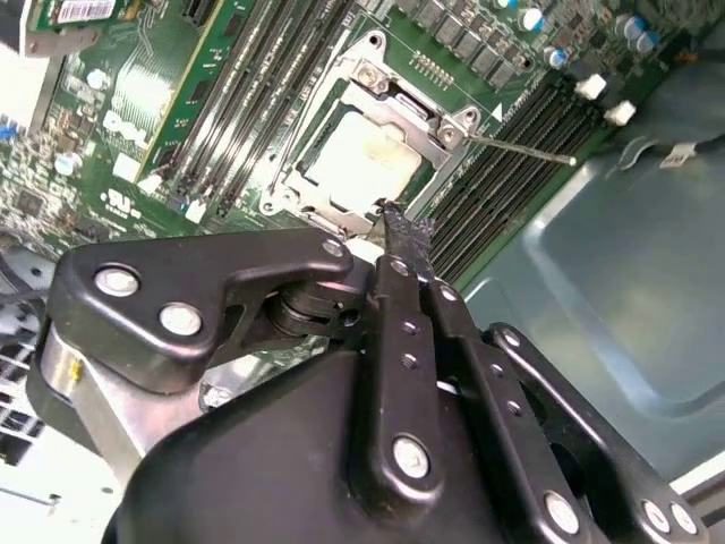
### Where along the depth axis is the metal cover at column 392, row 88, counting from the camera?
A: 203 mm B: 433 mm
A

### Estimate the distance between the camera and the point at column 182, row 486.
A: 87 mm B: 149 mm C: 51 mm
C

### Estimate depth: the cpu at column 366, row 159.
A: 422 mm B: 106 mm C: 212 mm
C

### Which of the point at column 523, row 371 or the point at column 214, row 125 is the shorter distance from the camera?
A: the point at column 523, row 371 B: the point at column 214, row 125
A

